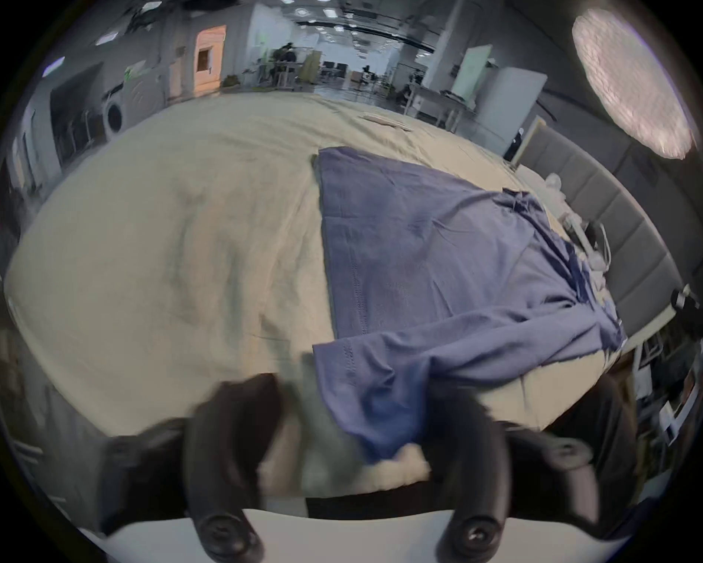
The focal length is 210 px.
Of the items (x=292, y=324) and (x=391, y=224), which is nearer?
(x=292, y=324)

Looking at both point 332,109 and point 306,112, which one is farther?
point 332,109

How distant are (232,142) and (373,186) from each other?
24.4cm

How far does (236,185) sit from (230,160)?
0.074m

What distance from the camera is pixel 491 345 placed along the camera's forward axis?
4.62 inches

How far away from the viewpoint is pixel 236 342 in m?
0.109

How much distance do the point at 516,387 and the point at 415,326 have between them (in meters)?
0.112

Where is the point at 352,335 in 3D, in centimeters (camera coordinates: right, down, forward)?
(0.1, 3.3, 12.8)

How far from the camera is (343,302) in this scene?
14.0 centimetres

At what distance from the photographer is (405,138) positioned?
43.9 cm

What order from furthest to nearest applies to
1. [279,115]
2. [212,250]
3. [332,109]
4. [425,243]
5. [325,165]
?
[332,109] > [279,115] > [325,165] > [425,243] > [212,250]

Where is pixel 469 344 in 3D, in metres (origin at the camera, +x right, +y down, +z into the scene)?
(0.075, 0.040, 0.117)

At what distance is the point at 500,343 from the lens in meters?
0.118

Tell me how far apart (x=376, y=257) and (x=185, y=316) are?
5.83 inches

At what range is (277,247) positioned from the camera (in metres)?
0.156

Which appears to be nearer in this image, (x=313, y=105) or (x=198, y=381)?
(x=198, y=381)

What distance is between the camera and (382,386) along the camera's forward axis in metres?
0.101

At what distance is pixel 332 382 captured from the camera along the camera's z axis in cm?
10.1

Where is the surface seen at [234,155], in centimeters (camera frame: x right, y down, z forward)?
(-16.2, -17.6, 23.0)

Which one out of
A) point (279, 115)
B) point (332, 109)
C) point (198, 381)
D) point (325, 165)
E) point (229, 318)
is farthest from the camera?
point (332, 109)

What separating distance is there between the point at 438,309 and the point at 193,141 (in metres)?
0.457

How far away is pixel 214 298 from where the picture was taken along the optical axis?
4.73 inches

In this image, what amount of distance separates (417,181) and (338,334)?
0.804 feet
